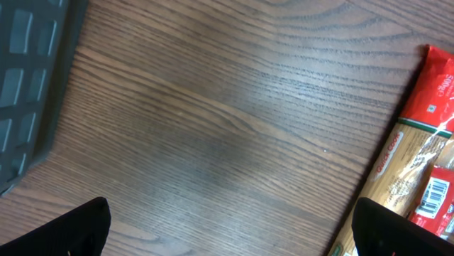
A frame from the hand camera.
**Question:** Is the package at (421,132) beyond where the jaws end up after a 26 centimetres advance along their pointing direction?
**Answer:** No.

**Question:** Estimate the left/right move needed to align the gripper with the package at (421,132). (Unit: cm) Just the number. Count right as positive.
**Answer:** 16.7

